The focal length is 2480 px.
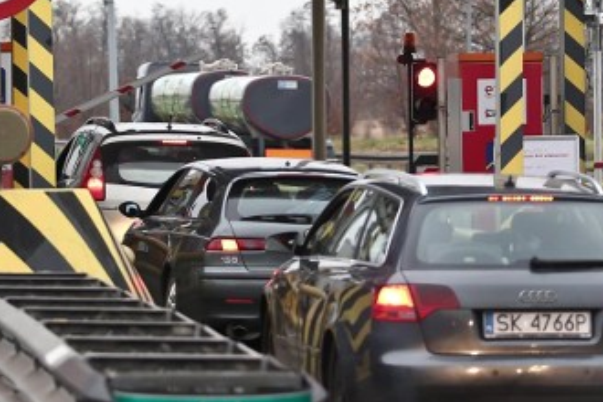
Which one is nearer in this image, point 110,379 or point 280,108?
point 110,379

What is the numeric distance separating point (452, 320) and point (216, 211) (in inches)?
237

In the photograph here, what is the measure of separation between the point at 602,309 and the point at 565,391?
495 millimetres

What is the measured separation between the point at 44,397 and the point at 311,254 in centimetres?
582

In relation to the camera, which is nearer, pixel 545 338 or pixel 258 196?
pixel 545 338

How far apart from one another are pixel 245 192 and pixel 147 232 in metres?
1.94

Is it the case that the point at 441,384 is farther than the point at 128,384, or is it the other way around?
the point at 441,384

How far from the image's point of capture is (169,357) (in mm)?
8077

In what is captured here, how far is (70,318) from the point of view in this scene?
32.6 ft

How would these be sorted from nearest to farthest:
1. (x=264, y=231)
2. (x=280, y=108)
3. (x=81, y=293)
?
(x=81, y=293), (x=264, y=231), (x=280, y=108)

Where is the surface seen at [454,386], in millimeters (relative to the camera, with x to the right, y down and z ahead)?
(746, 906, 12121)

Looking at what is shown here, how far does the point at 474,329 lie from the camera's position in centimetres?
1225

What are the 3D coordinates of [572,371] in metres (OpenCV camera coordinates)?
(1.33, 0.84, 12.17)

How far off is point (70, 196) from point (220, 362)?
6067mm

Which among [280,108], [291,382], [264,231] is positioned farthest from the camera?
[280,108]

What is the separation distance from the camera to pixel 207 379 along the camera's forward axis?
749cm

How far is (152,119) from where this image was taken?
246ft

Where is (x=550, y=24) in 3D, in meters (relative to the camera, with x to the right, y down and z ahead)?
(7.74, -5.47, 76.83)

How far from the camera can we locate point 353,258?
1342cm

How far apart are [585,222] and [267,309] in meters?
3.13

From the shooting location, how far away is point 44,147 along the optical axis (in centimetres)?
1903

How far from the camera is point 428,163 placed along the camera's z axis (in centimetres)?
5040

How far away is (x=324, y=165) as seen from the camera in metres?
19.0
